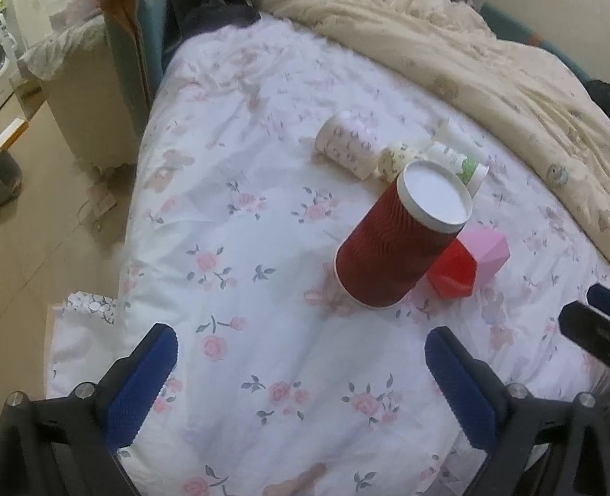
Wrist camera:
I'm trying to figure out if the point at 101,50 or the point at 165,231 is closer to the camera. Which? Answer in a sentence.
Answer:
Checking the point at 101,50 against the point at 165,231, the one with less depth is the point at 165,231.
Distance from camera to the point at 471,47 minus distance to the point at 357,262: what is it? Answer in a sentence.
Answer:
The front-to-back separation from the point at 357,262 back to the point at 471,47 is 38.7 cm.
Measure how much further back the point at 290,226 is relative to the point at 326,372. Answer in a sentence.
Answer:
The difference in camera distance, the point at 290,226 minus the point at 326,372, is 7.6 cm.
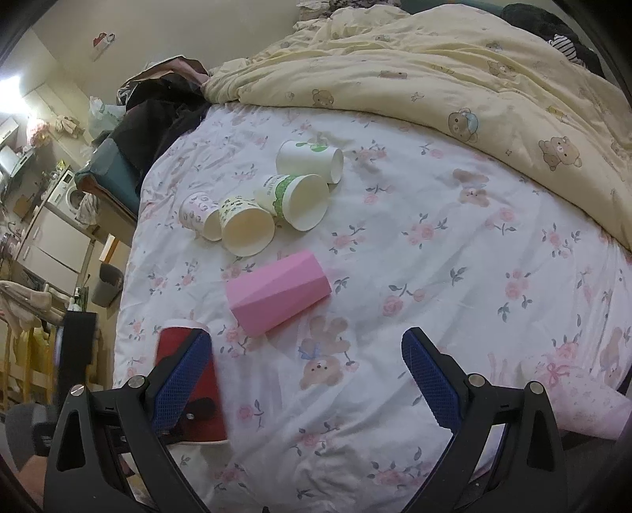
Distance from camera to the point at 271,321 minus distance to the point at 174,389: what is it? Answer in a sentence.
Answer:
The front-to-back separation from the point at 174,389 back to the point at 271,321 is 15.7 cm.
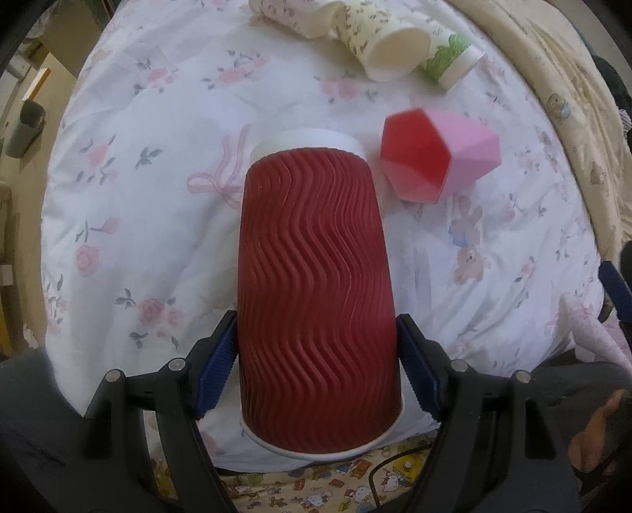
Distance from camera to the point at 514,250 minus distance to the point at 257,439: what is it? Answer in a sentence.
Answer:
The front-to-back separation from the point at 257,439 back to the point at 514,250 is 11.8 cm.
